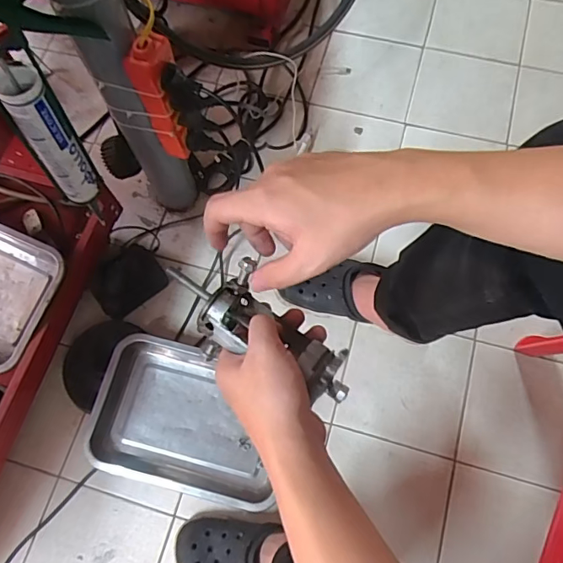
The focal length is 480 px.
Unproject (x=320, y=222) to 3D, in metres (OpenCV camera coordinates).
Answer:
(0.024, -0.036, 0.294)

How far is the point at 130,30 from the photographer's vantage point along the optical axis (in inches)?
22.94

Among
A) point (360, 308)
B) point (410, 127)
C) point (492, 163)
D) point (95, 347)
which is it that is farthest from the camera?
point (410, 127)

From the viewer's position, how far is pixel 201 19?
1.127 meters

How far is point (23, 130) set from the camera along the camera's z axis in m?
0.557

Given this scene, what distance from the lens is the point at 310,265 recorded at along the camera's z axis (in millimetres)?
309

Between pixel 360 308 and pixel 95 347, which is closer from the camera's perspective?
pixel 360 308

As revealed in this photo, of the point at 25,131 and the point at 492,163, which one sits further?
the point at 25,131

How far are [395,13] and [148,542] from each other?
1156 millimetres

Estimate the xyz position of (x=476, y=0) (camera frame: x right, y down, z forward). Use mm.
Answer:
(443, -638, 1098)

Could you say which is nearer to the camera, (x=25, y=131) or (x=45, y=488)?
(x=25, y=131)

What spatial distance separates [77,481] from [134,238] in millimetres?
424

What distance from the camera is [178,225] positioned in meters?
0.933

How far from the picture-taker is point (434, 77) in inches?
39.92

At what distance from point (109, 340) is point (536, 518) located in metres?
0.740

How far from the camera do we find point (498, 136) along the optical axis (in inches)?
38.10

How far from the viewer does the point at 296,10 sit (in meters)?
1.092

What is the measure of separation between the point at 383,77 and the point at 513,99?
27.0cm

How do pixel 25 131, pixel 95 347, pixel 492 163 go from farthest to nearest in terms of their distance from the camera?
1. pixel 95 347
2. pixel 25 131
3. pixel 492 163

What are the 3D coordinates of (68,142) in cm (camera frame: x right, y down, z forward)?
(-26.4, -17.3, 60.0)

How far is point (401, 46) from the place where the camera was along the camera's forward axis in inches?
41.73

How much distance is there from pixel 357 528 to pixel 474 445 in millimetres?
585

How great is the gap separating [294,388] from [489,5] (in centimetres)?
114.1
